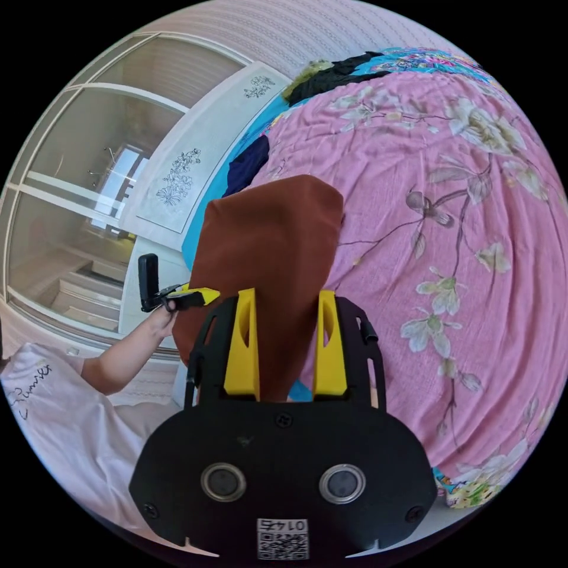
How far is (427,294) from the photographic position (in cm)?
10.5

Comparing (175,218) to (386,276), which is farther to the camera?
(175,218)

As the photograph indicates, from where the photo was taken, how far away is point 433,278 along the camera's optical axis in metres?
0.104

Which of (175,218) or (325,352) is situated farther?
(175,218)

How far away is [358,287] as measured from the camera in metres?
0.150

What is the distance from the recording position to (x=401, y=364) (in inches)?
4.15

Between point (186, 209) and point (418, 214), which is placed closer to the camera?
point (418, 214)

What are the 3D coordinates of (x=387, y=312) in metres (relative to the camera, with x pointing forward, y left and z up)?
(0.126, -0.087, -0.018)

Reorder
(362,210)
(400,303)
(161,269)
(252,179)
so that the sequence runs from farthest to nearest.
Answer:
1. (161,269)
2. (252,179)
3. (362,210)
4. (400,303)

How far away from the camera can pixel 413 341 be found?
0.104 metres

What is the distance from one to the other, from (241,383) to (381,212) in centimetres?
19.0

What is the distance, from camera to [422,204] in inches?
4.61

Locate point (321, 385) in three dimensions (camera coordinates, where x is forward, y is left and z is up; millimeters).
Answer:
(60, -15, -38)

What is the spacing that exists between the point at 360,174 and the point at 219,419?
0.870 ft

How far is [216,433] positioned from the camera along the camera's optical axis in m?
0.039

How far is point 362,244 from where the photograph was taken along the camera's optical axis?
156 millimetres

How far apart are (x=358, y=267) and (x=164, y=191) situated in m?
1.156

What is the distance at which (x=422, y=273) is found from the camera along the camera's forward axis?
0.112 m

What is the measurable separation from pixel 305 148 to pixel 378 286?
33.8 centimetres

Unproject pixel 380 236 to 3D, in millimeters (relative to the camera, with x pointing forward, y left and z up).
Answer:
(144, -94, 53)

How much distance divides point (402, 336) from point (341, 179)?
0.209m

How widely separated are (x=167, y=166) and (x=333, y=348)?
1247mm

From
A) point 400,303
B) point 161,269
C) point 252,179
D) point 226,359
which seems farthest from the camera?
point 161,269
